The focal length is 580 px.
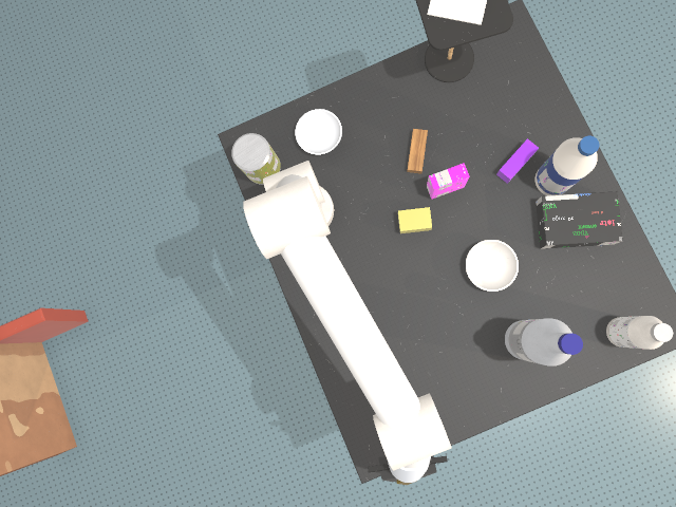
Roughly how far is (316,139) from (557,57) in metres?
1.090

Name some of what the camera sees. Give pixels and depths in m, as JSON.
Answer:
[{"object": "box", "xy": [447, 181], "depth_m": 1.081}, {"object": "block", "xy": [417, 151], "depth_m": 1.159}]

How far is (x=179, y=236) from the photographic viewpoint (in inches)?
75.49

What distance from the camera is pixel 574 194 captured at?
3.572 feet

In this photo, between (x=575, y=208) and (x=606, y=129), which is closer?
(x=575, y=208)

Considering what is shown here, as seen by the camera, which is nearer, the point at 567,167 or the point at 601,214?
the point at 567,167

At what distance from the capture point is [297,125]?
3.891 feet

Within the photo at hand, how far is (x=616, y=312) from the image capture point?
43.33 inches

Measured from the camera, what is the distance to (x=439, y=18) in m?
0.975

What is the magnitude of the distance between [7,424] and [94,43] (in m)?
1.276

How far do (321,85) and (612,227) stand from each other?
1.153m

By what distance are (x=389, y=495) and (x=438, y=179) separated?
3.596 feet

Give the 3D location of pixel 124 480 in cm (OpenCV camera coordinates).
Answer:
(-67.1, 71.1, 183.1)

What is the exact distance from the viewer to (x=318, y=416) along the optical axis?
179.9 cm

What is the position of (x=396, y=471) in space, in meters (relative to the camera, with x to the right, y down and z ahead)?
(0.087, 0.324, 0.862)

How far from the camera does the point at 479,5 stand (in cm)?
96.9

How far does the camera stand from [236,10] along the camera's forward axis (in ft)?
6.570

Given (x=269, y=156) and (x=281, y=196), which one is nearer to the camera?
(x=281, y=196)
